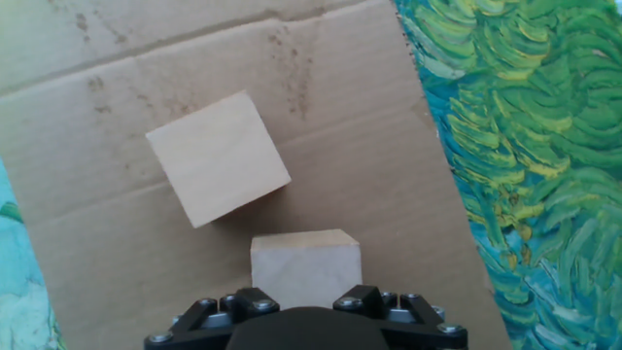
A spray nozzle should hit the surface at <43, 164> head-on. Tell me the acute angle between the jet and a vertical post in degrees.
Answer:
approx. 1 degree
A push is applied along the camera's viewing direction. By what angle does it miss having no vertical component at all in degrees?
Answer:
approx. 83 degrees
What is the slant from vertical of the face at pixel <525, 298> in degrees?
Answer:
approx. 90 degrees
